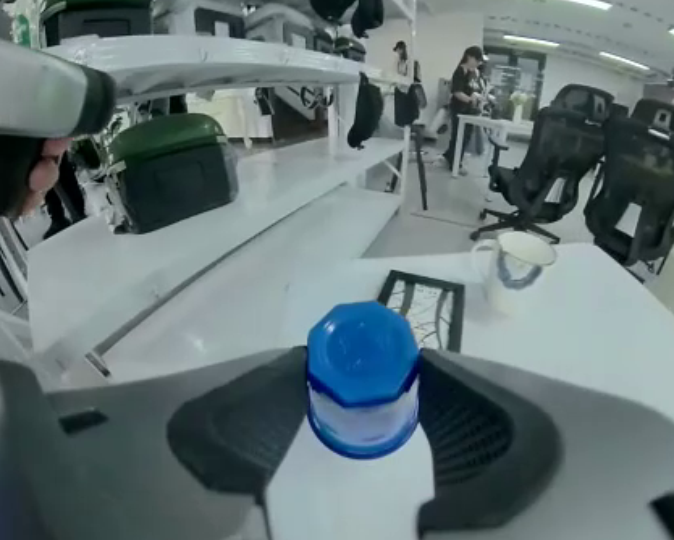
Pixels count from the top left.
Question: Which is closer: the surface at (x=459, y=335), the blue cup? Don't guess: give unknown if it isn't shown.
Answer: The blue cup.

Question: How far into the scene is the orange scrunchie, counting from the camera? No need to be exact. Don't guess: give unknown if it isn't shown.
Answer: unknown

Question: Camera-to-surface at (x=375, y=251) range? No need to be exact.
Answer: Around 159 cm.

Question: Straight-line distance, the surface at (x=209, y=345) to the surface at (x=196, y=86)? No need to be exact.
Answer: Around 99 cm.

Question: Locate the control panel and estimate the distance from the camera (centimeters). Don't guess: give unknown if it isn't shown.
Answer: unknown

